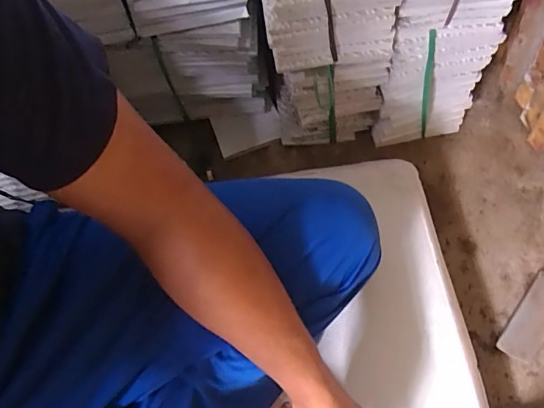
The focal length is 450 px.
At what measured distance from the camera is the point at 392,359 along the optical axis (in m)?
0.587

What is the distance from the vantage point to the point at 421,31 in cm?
56.5

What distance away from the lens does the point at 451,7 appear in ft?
1.761

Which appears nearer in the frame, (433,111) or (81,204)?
(81,204)

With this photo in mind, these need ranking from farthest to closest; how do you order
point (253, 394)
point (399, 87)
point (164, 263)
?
1. point (399, 87)
2. point (253, 394)
3. point (164, 263)

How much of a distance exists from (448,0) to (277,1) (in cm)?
21.8

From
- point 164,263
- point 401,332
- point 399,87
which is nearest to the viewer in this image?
point 164,263

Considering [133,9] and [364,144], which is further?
[364,144]

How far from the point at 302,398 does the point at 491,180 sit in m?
0.503

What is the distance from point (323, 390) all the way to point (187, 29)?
483 millimetres

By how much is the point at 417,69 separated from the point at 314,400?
461 millimetres

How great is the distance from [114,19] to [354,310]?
1.631ft

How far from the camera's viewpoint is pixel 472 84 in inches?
27.34

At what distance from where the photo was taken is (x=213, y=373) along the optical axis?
49.8 centimetres

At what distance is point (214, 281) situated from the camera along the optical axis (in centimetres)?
41.4

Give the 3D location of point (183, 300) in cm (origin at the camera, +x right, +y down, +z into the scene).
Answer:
(-8.0, 8.9, 43.0)

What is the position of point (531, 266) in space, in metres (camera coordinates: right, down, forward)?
(0.405, 0.097, 0.657)

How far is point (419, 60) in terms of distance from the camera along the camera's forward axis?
598mm

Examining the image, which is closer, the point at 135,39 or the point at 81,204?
the point at 81,204

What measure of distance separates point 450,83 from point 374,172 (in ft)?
0.631

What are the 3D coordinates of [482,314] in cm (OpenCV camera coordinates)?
(32.1, 16.8, 65.0)

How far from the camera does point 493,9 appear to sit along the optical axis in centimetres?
54.3

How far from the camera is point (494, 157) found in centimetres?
74.0
